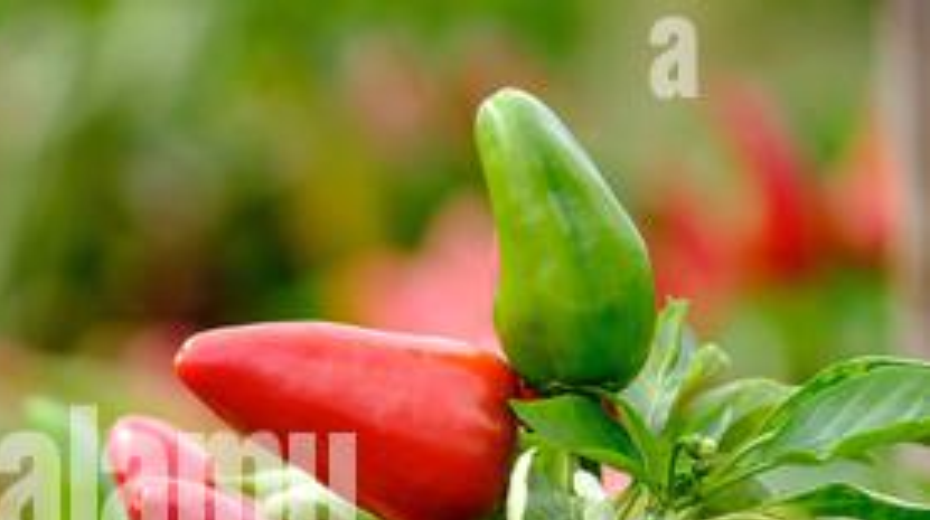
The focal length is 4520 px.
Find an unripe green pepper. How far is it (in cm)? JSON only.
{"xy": [562, 253], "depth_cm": 90.1}
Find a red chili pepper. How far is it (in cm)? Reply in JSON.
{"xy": [377, 404], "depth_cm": 92.1}
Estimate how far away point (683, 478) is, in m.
0.896
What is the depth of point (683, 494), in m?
0.899
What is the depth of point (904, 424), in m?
0.879
